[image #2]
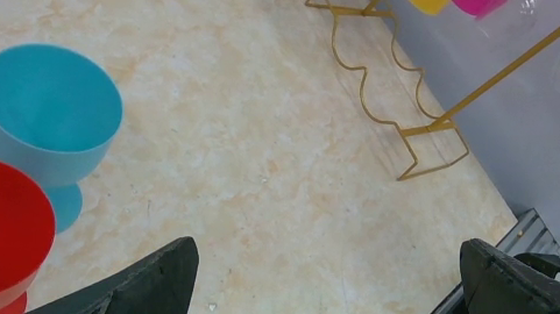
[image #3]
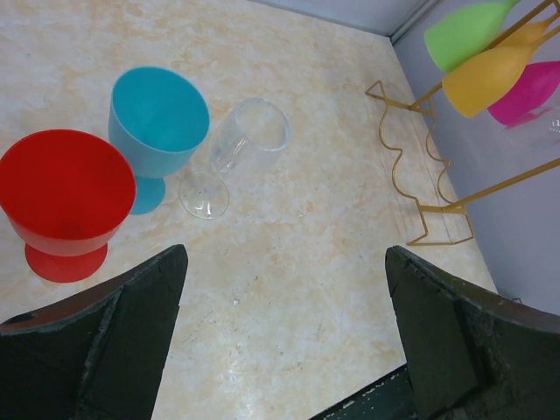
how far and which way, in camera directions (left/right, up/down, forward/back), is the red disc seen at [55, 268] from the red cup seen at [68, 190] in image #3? left 2.1 inches; down 3.0 inches; forward 2.4 inches
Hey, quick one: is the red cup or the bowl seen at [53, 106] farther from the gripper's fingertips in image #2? the bowl
